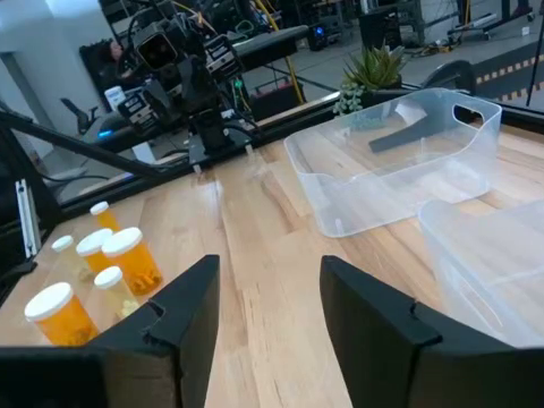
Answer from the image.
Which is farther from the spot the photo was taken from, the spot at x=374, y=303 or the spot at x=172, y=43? the spot at x=172, y=43
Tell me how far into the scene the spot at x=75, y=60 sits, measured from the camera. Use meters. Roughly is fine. ~4.06 meters
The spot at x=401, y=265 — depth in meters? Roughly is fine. ~0.33 meters
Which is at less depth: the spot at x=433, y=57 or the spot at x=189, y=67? the spot at x=189, y=67
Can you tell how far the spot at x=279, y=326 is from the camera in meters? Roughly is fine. ~0.31 meters
